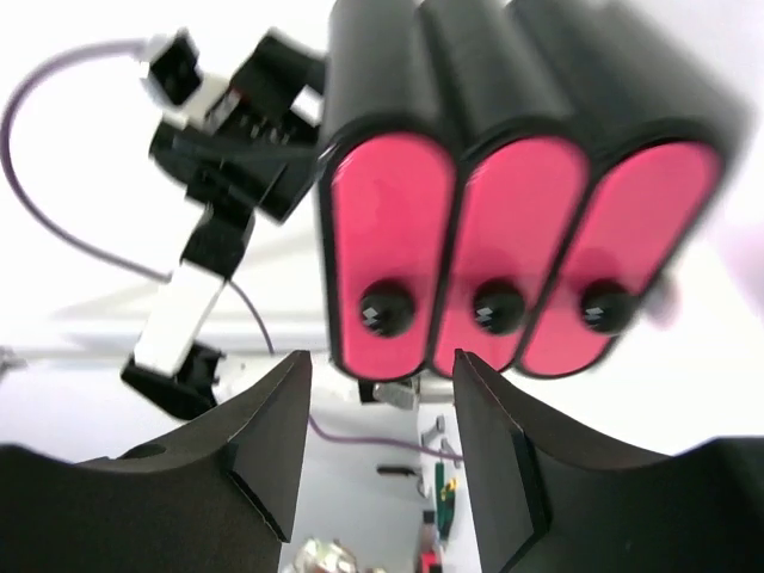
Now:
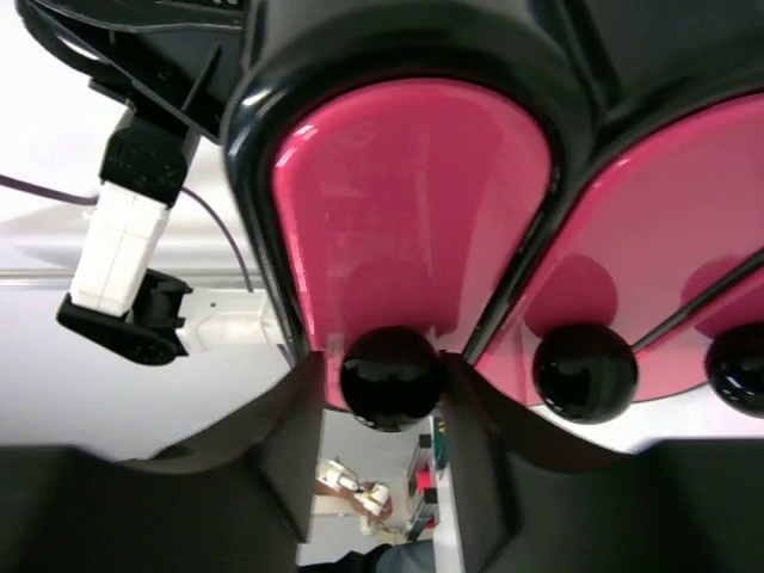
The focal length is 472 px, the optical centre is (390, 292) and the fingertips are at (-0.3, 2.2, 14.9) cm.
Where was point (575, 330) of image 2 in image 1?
[492, 284]
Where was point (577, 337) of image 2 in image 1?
[492, 286]
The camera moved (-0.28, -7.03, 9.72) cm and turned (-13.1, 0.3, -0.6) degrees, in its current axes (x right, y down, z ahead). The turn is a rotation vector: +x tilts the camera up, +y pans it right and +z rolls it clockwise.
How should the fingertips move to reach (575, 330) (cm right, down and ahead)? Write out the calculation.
Match in image 1: (492, 284)
Lens distortion: small
Corrected for the turn = (492, 284) rotated by (13.1, -0.3, 0.6) degrees = (493, 175)
Parallax in y = 175 − 330 = -155 px
Pixels from centre = 175 − 292 = -117 px
Depth = (focal length × move down − pixels from centre × move ahead) ÷ parallax = (472 × (-7.03) − (-117) × 9.72) ÷ (-155) = (-3318.16 − (-1137.24)) ÷ (-155) = -2180.92 ÷ (-155) = 14.1 cm
Right of the camera = (x − centre x) × depth ÷ focal length = (575 − 390) × 14.1 ÷ 472 = 5.5 cm
Down from the camera = (y − centre y) × depth ÷ focal length = (330 − 292) × 14.1 ÷ 472 = 1.1 cm
From the fingertips = (right, down, depth) − fingertips = (5.5, 1.1, 14.1) − (-0.3, 2.2, 14.9) = (5.8, -1.1, -0.8) cm
If I closed now, would that point be between the fingertips? no
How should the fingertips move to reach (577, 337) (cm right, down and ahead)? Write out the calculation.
Match in image 1: (492, 286)
Lens distortion: small
Corrected for the turn = (492, 286) rotated by (13.1, -0.3, 0.6) degrees = (493, 177)
Parallax in y = 177 − 337 = -160 px
Pixels from centre = 177 − 292 = -115 px
Depth = (focal length × move down − pixels from centre × move ahead) ÷ parallax = (472 × (-7.03) − (-115) × 9.72) ÷ (-160) = (-3318.16 − (-1117.8)) ÷ (-160) = -2200.36 ÷ (-160) = 13.8 cm
Right of the camera = (x − centre x) × depth ÷ focal length = (577 − 390) × 13.8 ÷ 472 = 5.5 cm
Down from the camera = (y − centre y) × depth ÷ focal length = (337 − 292) × 13.8 ÷ 472 = 1.3 cm
From the fingertips = (right, down, depth) − fingertips = (5.5, 1.3, 13.8) − (-0.3, 2.2, 14.9) = (5.8, -0.9, -1.1) cm
If I closed now, would that point be between the fingertips? no
